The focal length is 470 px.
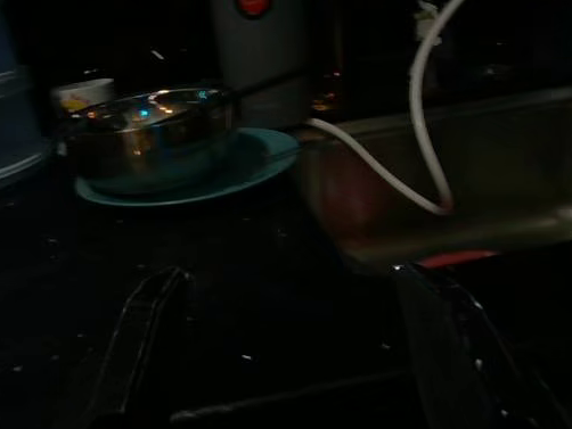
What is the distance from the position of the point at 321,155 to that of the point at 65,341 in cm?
42.7

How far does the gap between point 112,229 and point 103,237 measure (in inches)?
0.54

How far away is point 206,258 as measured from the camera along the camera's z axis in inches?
12.17

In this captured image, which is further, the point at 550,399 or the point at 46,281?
the point at 46,281

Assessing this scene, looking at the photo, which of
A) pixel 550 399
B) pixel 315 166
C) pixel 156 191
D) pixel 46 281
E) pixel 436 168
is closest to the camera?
pixel 550 399

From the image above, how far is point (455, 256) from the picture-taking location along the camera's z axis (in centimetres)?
57.1

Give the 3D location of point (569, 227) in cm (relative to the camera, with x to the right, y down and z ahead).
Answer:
(40.3, 1.7, 68.3)

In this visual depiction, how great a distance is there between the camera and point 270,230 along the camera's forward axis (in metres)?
0.337

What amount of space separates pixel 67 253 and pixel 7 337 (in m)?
0.095

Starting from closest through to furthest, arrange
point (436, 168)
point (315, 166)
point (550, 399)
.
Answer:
point (550, 399) < point (436, 168) < point (315, 166)

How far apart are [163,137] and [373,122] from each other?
0.351 m

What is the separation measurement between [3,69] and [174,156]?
29.0cm

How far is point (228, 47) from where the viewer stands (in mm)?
558

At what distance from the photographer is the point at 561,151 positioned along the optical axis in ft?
2.190

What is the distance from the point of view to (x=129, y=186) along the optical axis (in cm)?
37.9

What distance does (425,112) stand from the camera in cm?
64.1

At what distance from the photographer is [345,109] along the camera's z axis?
25.38 inches

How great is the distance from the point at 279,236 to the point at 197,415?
15.4 centimetres

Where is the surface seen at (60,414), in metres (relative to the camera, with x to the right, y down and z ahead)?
(-0.032, 0.029, 0.066)

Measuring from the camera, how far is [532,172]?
671mm

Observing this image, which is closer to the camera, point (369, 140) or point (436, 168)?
point (436, 168)

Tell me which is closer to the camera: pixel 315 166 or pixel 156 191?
pixel 156 191

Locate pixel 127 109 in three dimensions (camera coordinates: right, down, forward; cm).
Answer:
(-16.2, -10.7, 46.6)
